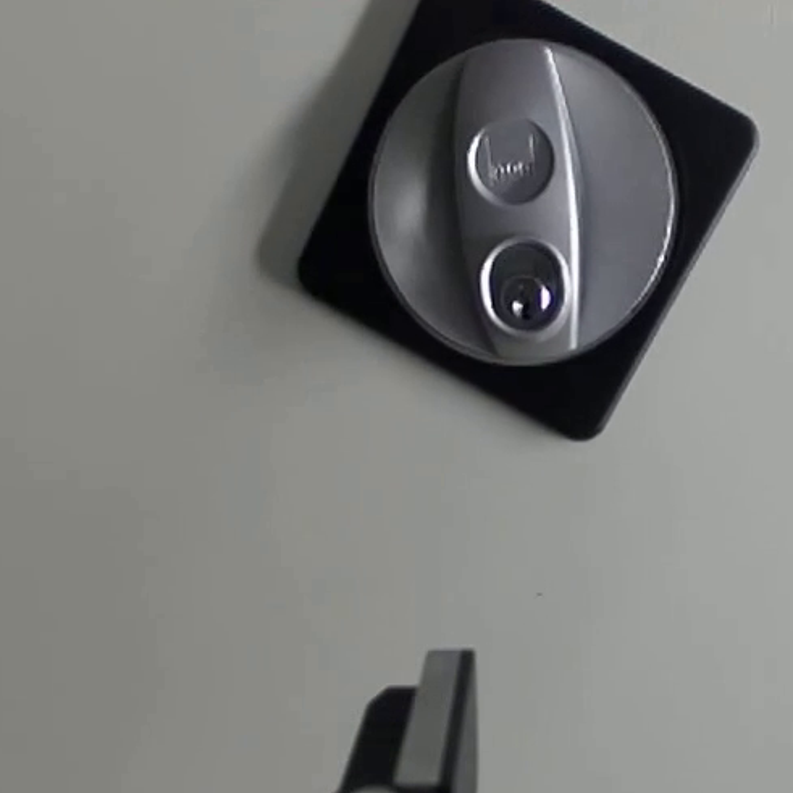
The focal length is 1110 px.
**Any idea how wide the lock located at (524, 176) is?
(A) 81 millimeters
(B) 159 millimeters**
A

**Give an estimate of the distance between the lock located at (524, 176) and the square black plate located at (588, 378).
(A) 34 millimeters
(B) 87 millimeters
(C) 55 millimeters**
C

